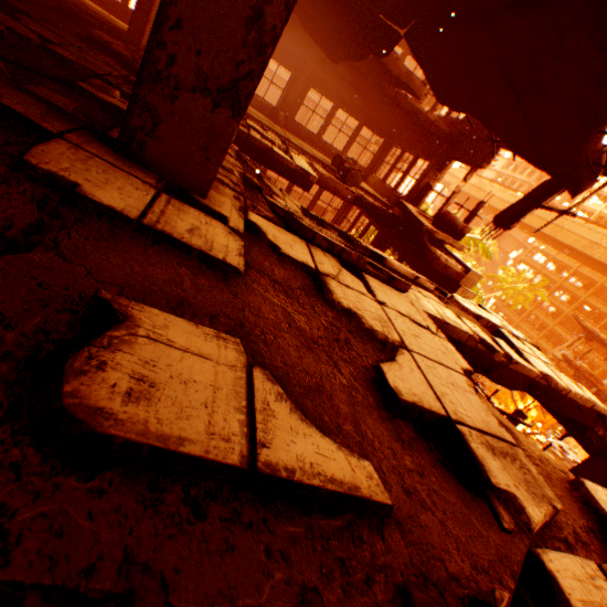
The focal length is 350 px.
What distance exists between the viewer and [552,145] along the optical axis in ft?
16.4

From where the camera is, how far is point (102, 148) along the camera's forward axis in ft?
6.79

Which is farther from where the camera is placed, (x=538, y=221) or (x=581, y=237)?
(x=538, y=221)

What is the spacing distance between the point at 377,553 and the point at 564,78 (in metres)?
5.05

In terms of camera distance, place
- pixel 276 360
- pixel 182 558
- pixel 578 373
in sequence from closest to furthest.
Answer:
pixel 182 558
pixel 276 360
pixel 578 373

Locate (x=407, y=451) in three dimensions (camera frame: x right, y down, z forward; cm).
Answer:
(45, 65, 153)

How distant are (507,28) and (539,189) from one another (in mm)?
2612

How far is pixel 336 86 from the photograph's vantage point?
1524 cm

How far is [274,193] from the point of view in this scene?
21.6 feet

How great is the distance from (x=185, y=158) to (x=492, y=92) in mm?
5057

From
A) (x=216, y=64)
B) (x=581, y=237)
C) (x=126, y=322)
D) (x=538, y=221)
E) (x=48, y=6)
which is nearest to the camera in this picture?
(x=126, y=322)

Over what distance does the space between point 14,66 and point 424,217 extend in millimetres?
9753

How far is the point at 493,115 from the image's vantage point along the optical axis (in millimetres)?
5717

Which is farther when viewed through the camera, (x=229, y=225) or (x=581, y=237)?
(x=581, y=237)

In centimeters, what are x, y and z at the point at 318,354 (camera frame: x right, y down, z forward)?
(7, 25, 171)

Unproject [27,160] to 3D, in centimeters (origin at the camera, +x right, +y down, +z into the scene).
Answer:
(-118, -61, 147)

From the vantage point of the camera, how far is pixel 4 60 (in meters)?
2.74

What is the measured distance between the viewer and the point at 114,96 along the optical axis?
3444 mm

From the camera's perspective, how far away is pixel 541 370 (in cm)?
444

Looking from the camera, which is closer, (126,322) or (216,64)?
(126,322)

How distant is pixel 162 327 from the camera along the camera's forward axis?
1.12 metres

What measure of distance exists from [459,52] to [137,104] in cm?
522

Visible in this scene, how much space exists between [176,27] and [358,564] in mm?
2495
